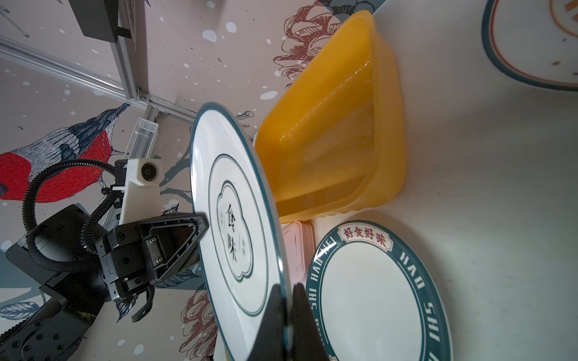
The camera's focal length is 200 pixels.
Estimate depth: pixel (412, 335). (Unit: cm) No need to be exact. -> approximately 18 centimeters
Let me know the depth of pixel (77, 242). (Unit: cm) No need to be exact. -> approximately 24 centimeters
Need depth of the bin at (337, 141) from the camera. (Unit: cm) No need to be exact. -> approximately 34 centimeters
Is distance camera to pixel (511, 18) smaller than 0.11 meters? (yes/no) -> no
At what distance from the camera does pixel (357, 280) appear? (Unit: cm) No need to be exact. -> approximately 24 centimeters
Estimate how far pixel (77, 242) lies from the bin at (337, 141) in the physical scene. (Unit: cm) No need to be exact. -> approximately 37 centimeters
